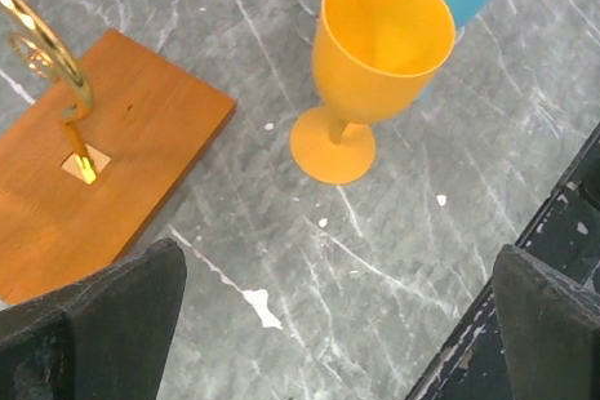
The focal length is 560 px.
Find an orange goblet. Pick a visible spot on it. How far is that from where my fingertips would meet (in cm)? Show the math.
Where the fingertips would meet: pixel (336, 250), depth ≈ 14.9 cm
Orange goblet: pixel (386, 31), depth ≈ 39.3 cm
Ahead = object depth - fingertip depth = 39.3 - 14.9 = 24.4 cm
Right of the fingertips ≈ 2.5 cm
Down from the fingertips ≈ -12.5 cm
Total distance = √(ahead² + right² + down²) = √(24.4² + 2.5² + (-12.5)²) = 27.5 cm
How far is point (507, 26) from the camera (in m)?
0.578
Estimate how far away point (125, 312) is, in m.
0.111
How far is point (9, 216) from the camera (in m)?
0.373
